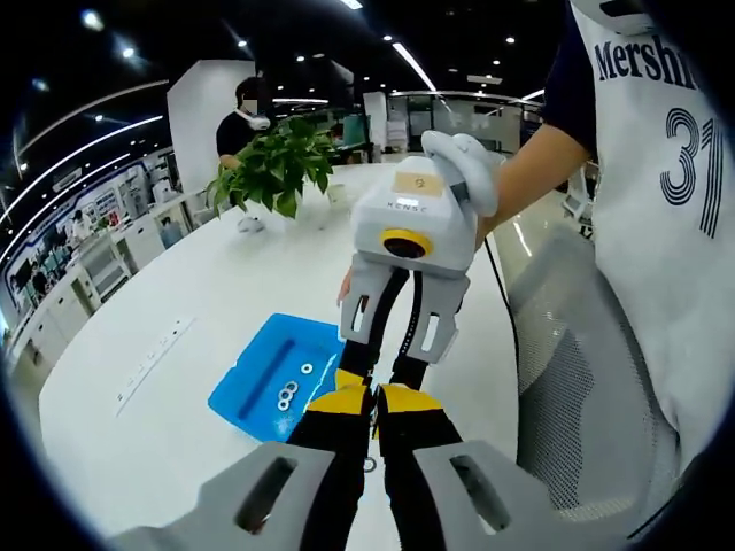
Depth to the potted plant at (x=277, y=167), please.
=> Depth: 51.1 centimetres.
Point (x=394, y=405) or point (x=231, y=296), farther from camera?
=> Farther: point (x=231, y=296)
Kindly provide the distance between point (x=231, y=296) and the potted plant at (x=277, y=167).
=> Estimated: 32.1 centimetres.
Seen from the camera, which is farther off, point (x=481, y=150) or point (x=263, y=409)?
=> The more distant is point (x=263, y=409).
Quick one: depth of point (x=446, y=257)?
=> Depth: 13.1 centimetres.
